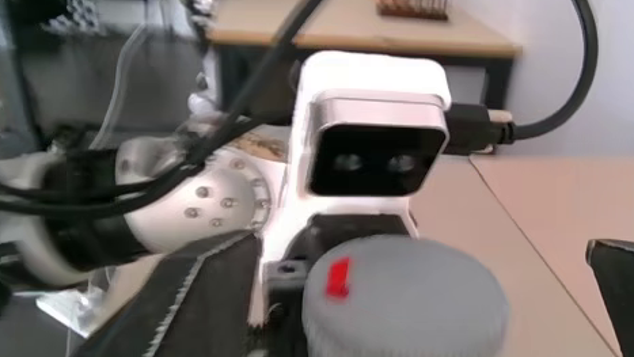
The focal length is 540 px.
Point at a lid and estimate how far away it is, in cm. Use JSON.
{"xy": [406, 308], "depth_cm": 11.2}
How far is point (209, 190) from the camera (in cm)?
24.9
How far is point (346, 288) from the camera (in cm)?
11.9
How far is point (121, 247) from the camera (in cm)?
25.6
